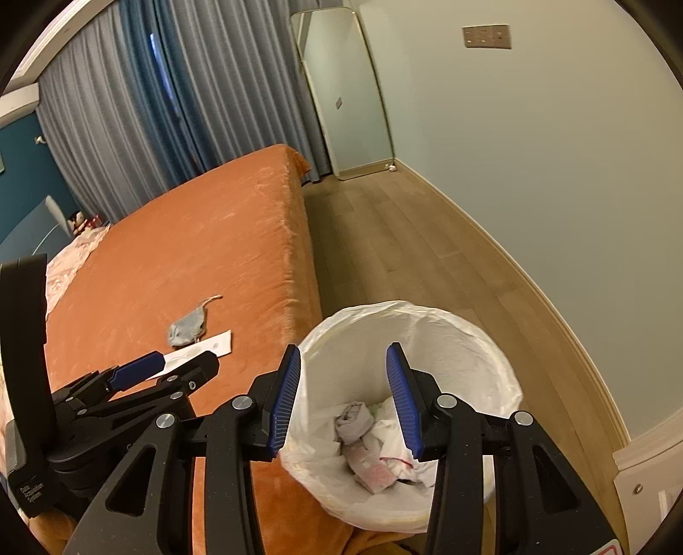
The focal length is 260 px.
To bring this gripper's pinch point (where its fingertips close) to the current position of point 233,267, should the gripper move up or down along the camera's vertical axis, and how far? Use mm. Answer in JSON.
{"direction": "up", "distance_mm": 78}

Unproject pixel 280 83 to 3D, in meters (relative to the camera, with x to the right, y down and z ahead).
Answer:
(-0.435, -1.452, 1.445)

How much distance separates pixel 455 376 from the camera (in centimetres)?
33.3

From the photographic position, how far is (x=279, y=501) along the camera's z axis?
20.9cm

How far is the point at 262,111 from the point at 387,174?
1.07 metres

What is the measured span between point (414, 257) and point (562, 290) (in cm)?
66.4

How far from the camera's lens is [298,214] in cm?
82.6

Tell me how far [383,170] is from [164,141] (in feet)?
5.78

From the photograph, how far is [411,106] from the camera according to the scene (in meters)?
1.29

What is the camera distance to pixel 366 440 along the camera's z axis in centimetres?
36.0

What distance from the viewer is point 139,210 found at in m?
1.32

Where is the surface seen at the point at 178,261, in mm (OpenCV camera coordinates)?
(-446, -70, 626)

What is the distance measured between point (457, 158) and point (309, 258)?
35.51 inches

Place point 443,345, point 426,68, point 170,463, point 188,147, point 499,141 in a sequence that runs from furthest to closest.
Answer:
point 188,147 > point 426,68 > point 499,141 > point 443,345 > point 170,463

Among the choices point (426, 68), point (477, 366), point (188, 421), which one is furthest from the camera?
point (426, 68)

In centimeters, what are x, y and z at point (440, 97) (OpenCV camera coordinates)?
(47.5, -90.9, 97.4)

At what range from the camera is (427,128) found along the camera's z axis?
1.24 meters

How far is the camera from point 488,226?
1051mm

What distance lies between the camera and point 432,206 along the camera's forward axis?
1427 mm

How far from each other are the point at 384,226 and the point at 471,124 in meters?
0.70

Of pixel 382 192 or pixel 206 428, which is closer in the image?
pixel 206 428

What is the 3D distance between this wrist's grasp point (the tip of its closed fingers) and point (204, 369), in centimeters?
9.5

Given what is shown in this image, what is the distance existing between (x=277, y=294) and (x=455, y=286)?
2.561ft

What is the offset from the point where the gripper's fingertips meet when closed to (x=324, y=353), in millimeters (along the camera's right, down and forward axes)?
(-22, 43, 180)

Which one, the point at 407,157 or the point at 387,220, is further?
the point at 407,157

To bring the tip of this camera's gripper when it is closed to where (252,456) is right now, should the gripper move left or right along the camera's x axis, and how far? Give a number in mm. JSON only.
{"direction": "left", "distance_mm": 28}
